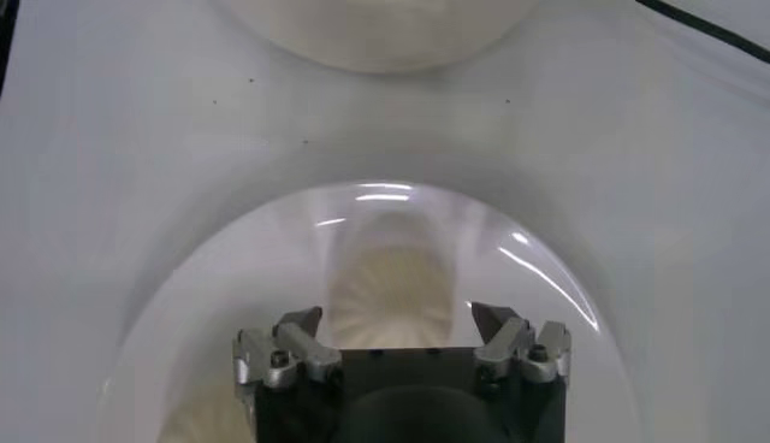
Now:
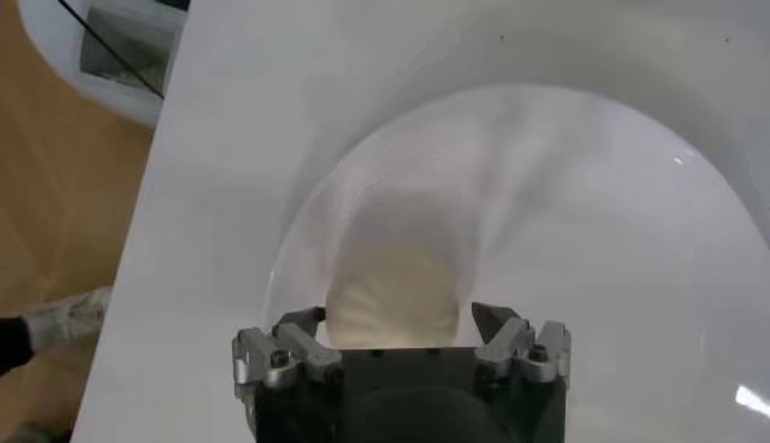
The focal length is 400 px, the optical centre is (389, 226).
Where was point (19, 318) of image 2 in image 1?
out of view
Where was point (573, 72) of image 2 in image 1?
[381, 155]
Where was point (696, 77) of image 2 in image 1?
[493, 136]
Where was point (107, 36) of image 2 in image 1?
out of view
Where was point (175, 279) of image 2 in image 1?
out of view
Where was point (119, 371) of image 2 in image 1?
out of view
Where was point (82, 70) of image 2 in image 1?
out of view
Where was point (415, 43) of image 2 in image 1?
[226, 161]
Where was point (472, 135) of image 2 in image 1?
[288, 238]
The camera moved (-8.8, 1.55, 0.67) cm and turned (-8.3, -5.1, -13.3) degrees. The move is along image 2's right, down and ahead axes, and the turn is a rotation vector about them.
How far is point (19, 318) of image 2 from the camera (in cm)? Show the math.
Match in image 1: out of view, so can't triangulate
Depth ~ 88.1 cm
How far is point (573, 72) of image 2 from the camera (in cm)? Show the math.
Match in image 1: (381, 155)
Lens distortion: small
With the camera's turn undone = (381, 155) rotated by (8.3, 5.1, 13.3) degrees = (441, 98)
Disparity in x = 441 - 573 = -132 px
Pixels from centre = 441 - 389 = 52 px
Depth = (focal length * move right - pixels from centre * move ahead) / disparity = (400 * (-8.8) - 52 * 0.67) / (-132) = (-3520 - 34.84) / (-132) = -3554.84 / (-132) = 26.9 cm
